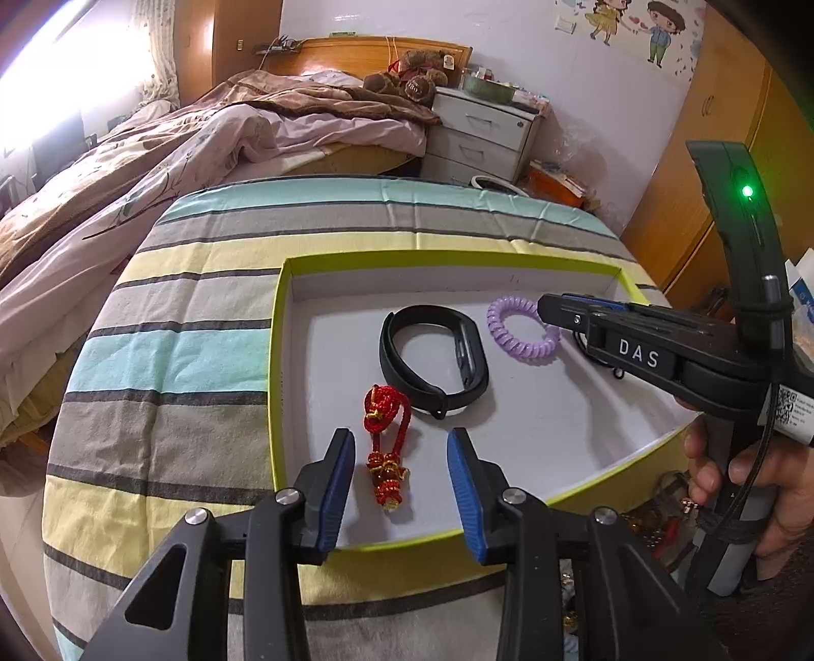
Q1. Of two statements, 'the striped cloth at pixel 162,427 is left of the centre' and 'the striped cloth at pixel 162,427 is right of the centre', which is true, the first or the second?
A. the first
B. the second
A1. A

Q2. By the rule that equal-sized things look smaller with distance, which of two equal-sized objects at these positions would seem largest, the red knotted charm at pixel 382,400 or the white nightstand at pixel 478,136?
A. the white nightstand
B. the red knotted charm
A2. B

Q3. Pulled directly away from the camera, would the black wristband at pixel 425,395 lead the way ahead of the white nightstand at pixel 478,136?
A. yes
B. no
A3. B

